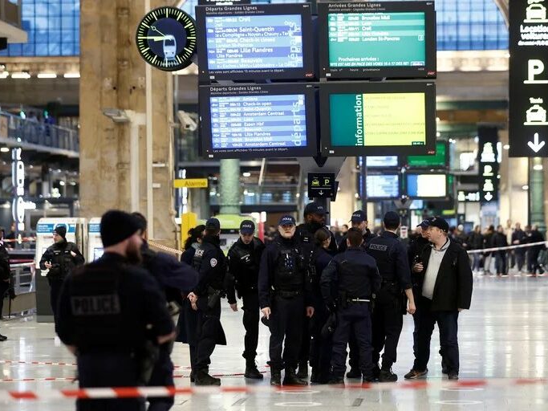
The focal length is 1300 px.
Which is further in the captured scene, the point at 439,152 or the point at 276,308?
the point at 439,152

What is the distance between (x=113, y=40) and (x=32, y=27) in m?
40.2

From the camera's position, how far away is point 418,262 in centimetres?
1396

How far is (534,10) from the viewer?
2334 cm

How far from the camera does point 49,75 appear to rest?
4667 centimetres

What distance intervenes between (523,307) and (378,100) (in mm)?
10280

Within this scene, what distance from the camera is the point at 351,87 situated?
52.2ft

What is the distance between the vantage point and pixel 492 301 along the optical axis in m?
27.5

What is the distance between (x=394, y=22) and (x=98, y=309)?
10.3 meters

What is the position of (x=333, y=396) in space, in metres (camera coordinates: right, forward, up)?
(0.56, 12.28, -1.80)

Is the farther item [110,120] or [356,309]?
[110,120]

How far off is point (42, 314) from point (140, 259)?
16.7m

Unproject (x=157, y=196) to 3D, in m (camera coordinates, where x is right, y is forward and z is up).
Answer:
(-2.22, 24.88, 0.18)

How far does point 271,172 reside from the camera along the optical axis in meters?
65.7

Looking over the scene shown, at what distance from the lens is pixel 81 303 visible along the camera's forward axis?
6533 millimetres

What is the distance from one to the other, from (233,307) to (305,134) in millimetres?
3453

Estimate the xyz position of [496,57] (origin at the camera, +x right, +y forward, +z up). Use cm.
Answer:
(784, 4596, 522)

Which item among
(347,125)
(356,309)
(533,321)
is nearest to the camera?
(356,309)

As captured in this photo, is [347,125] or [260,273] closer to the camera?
[260,273]

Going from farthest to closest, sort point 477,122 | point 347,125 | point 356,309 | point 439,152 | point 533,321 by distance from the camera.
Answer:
1. point 477,122
2. point 439,152
3. point 533,321
4. point 347,125
5. point 356,309

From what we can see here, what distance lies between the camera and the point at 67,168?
65.2 m

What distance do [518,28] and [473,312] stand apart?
5.19 meters

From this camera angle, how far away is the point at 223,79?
1600 cm
